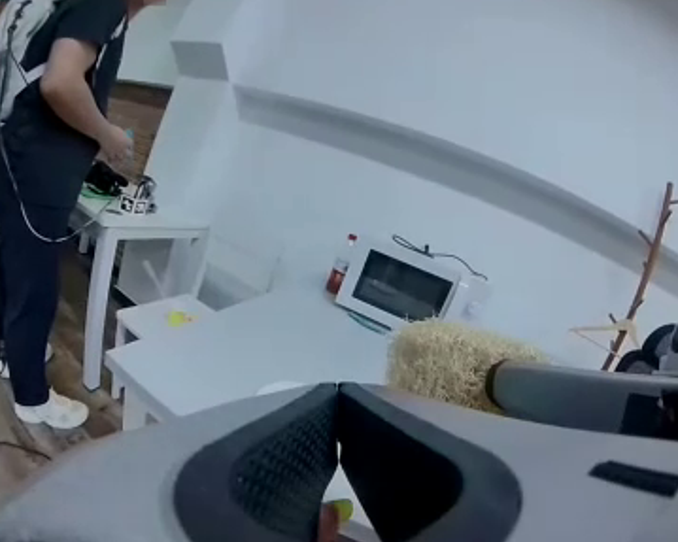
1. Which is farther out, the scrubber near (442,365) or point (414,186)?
point (414,186)
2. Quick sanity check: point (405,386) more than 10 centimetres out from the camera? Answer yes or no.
yes
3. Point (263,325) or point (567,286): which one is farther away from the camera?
point (567,286)
